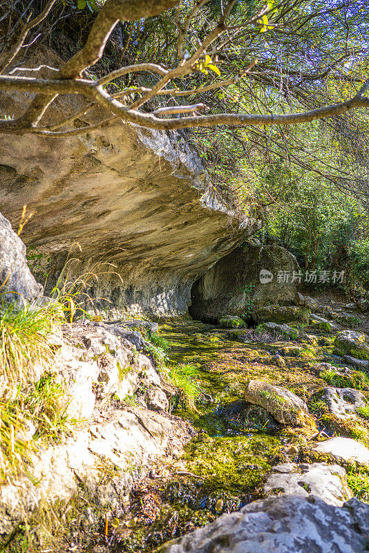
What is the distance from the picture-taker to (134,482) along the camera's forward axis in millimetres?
2287

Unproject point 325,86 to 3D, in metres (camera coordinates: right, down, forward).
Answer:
(2.34, -3.17, 5.05)

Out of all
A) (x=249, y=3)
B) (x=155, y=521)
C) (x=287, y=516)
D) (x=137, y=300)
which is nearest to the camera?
(x=287, y=516)

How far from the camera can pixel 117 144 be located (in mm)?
4633

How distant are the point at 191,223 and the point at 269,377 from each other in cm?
474

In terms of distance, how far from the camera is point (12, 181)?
15.9 ft

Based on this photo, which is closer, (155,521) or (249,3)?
(155,521)

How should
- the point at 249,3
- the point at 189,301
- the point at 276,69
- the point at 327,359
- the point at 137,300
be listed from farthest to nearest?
the point at 189,301, the point at 137,300, the point at 327,359, the point at 276,69, the point at 249,3

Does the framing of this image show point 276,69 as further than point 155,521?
Yes

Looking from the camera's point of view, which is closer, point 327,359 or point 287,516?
point 287,516

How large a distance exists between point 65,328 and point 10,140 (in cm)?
292

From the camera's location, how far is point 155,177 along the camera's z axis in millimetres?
5664

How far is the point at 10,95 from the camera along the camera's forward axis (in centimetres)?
374

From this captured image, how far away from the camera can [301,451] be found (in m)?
2.77

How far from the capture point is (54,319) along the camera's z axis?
2678 mm

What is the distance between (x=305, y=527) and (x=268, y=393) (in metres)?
2.06

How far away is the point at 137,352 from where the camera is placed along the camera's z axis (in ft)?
11.5

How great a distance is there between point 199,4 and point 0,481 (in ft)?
9.78

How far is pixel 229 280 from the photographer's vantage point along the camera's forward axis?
13.8 m

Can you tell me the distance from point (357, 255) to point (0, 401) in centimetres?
1721

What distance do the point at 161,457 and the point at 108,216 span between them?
5.13m

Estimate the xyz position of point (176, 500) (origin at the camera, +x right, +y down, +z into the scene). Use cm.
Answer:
(-6, 160, 217)

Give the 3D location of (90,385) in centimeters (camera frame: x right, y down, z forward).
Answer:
(-82, 95, 266)
